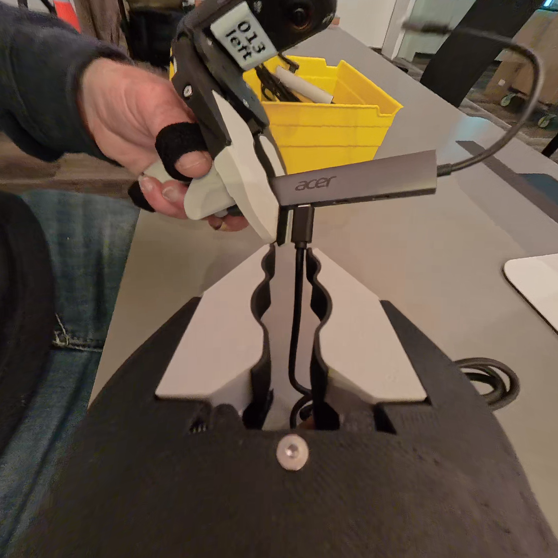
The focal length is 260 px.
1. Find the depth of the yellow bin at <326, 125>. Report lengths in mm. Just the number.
317
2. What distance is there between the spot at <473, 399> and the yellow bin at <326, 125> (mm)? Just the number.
338
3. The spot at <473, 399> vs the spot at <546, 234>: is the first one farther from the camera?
no
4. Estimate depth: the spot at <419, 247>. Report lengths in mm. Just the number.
308
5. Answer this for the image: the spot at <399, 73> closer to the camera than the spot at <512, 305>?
no
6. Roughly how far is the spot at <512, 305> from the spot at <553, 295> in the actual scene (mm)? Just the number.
57
